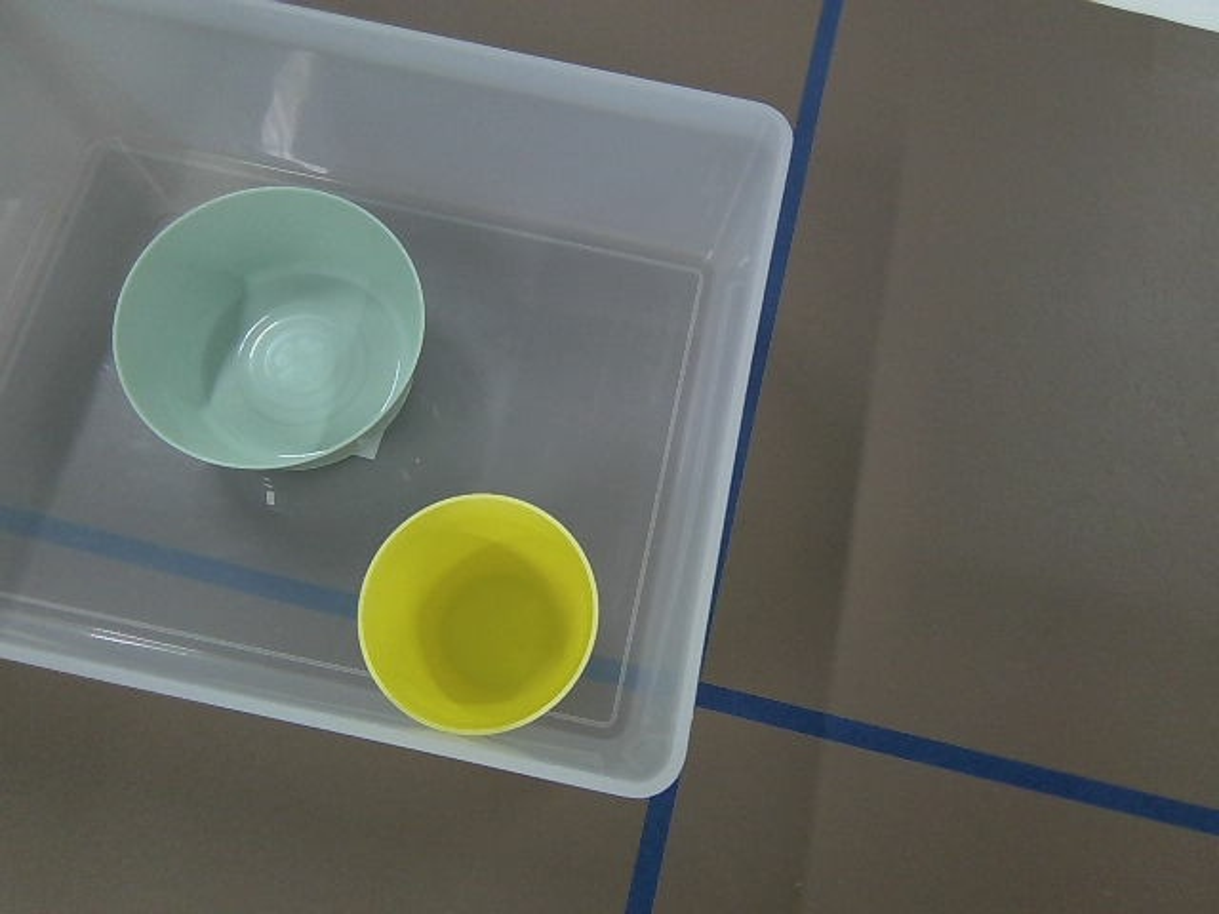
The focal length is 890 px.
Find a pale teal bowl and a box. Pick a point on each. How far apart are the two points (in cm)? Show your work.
Pale teal bowl: pixel (269, 318), depth ~ 39.3 cm
Box: pixel (581, 214), depth ~ 40.0 cm
Gap across the image ~ 14.6 cm
Depth gap = 40.0 - 39.3 = 0.7 cm
Distance = sqrt(gap across the image**2 + depth gap**2) = sqrt(14.6**2 + 0.7**2) = 14.6 cm
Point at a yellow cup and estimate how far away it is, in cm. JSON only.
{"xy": [480, 589], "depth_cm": 36.4}
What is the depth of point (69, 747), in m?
0.343
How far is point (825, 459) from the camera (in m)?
0.390
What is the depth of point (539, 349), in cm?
39.8
